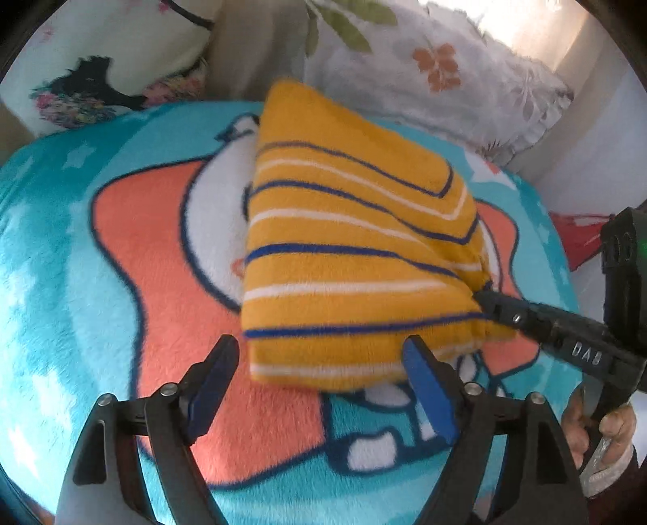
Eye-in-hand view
Give me the depth of the point at (x=292, y=365).
A: 67 mm B: 41 mm C: 108 mm D: 25 mm
=> C
Distance, the point at (x=185, y=236) to the point at (x=192, y=176)?
A: 122 mm B: 63 mm
=> B
Let me know whether the point at (x=278, y=103) is farther from the camera than 420 mm.
A: No B: Yes
=> A
